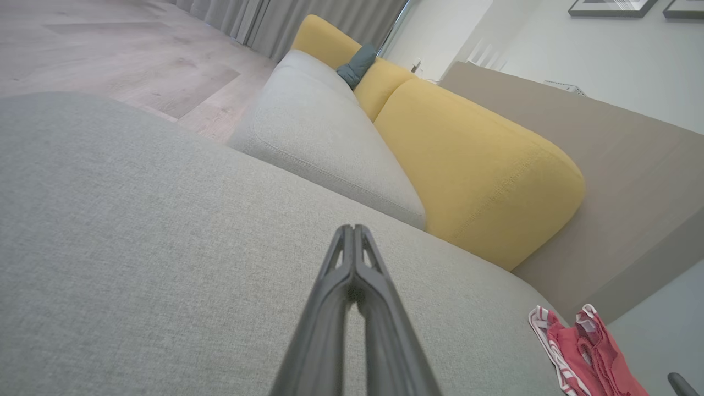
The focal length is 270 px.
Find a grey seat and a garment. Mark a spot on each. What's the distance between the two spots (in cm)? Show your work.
Grey seat: pixel (165, 234), depth ≈ 22.5 cm
Garment: pixel (583, 351), depth ≈ 40.4 cm
Gap in the image plane ≈ 55.9 cm
Depth gap = 40.4 − 22.5 = 17.9 cm
Straight-line distance = √(gap in the image plane² + depth gap²) = √(55.9² + 17.9²) = 58.7 cm
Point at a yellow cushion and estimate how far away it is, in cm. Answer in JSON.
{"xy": [497, 182], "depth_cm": 68.8}
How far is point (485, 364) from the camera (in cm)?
31.0
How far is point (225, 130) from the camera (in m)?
1.240
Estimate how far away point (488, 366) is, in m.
0.312
